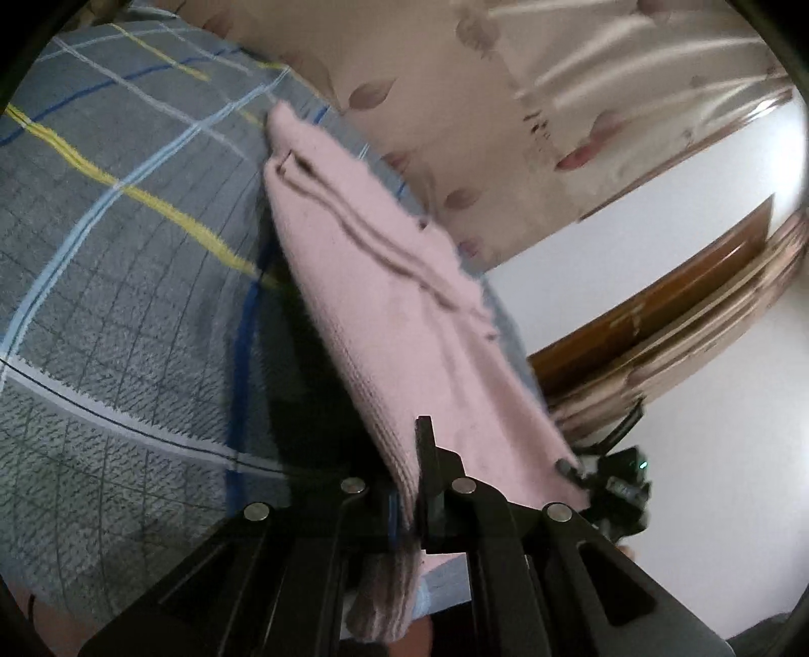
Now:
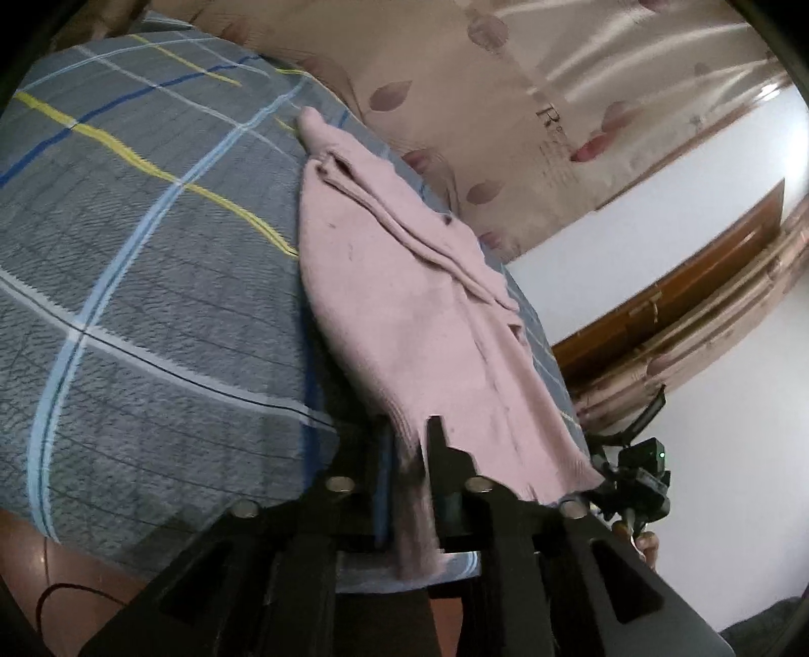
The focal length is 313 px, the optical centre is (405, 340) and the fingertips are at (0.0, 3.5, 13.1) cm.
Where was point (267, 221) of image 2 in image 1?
[210, 228]
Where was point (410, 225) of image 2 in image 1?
[379, 229]
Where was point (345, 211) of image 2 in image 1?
[303, 214]
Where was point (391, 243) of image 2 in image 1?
[353, 248]
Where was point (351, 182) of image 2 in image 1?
[312, 183]
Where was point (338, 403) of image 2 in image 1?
[270, 443]
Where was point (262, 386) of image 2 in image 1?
[183, 426]
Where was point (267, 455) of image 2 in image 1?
[187, 503]
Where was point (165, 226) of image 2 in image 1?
[94, 237]
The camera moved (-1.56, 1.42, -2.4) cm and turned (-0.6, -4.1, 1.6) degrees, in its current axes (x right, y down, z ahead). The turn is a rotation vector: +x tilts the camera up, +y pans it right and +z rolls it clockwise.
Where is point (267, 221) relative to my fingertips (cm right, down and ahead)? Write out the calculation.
In image 1: (210, 228)
Lens distortion: too large to triangulate
Depth ≈ 18.0 cm
Right of the camera ≈ -9.1 cm
Down from the camera ≈ -7.8 cm
From the fingertips = (right, down, depth) - fingertips = (-9.1, -7.8, 18.0) - (0.0, 3.5, 13.1) = (-9.1, -11.3, 4.9) cm
Between the fingers? no
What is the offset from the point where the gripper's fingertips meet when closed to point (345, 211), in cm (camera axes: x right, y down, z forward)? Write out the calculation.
In image 1: (303, 214)
Lens distortion: too large to triangulate
Depth ≈ 24.5 cm
Right of the camera ≈ -5.1 cm
Down from the camera ≈ -10.9 cm
From the fingertips = (right, down, depth) - fingertips = (-5.1, -10.9, 24.5) - (0.0, 3.5, 13.1) = (-5.1, -14.4, 11.4) cm
Between the fingers? no
